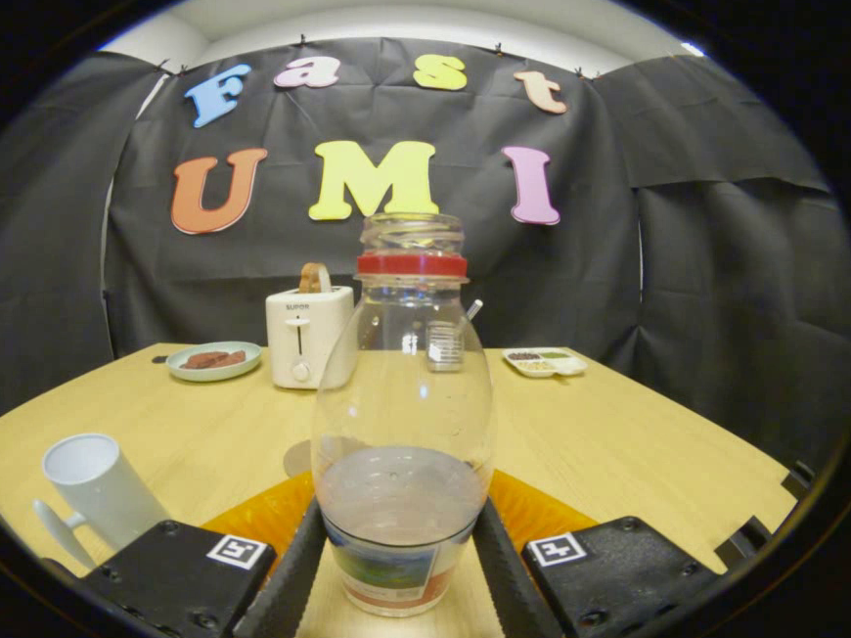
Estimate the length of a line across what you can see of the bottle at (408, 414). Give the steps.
Physical size ≈ 5.4 cm
Edges: (315, 414), (490, 414)
Apparent size = 490 − 315 = 175 px
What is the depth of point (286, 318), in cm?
43.4
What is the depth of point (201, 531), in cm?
6.6
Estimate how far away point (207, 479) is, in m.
0.23
